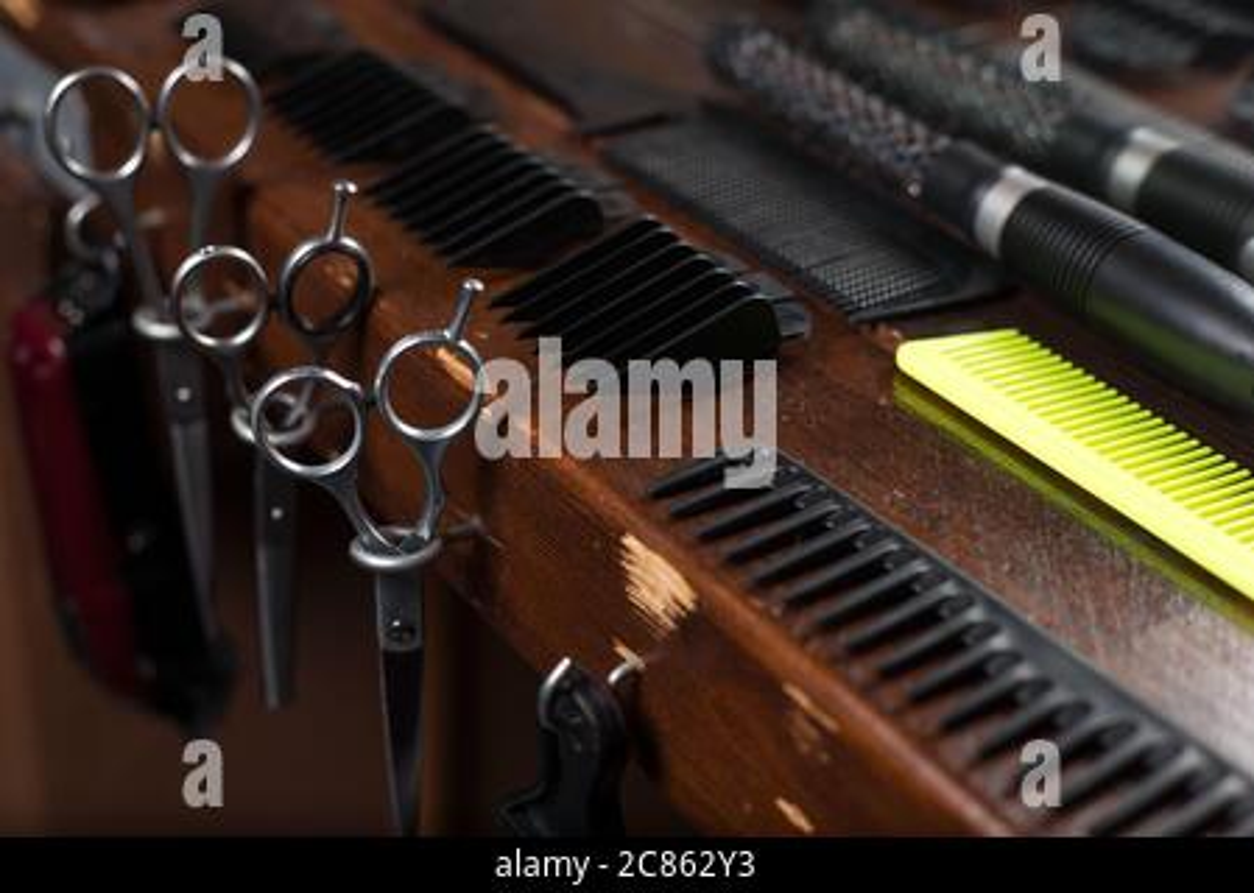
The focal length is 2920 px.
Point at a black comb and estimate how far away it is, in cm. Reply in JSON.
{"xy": [805, 219], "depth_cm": 82.3}
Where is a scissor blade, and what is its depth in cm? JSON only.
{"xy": [191, 464], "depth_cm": 87.4}
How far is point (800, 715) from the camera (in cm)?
64.9
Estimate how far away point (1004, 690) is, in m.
0.645
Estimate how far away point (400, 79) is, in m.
0.884
